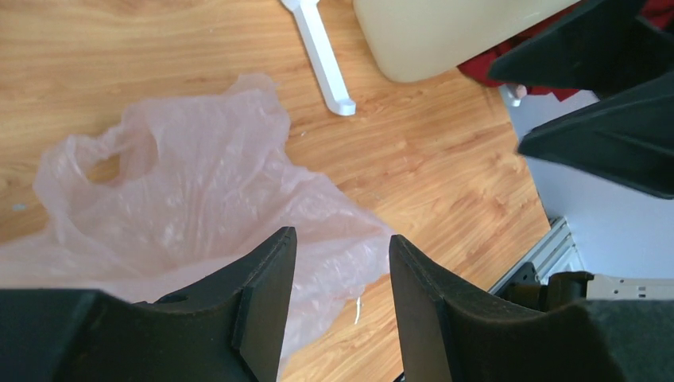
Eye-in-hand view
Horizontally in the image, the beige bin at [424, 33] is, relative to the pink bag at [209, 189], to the right.
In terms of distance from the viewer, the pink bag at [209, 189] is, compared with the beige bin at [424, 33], closer.
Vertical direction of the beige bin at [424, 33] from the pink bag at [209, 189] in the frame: up
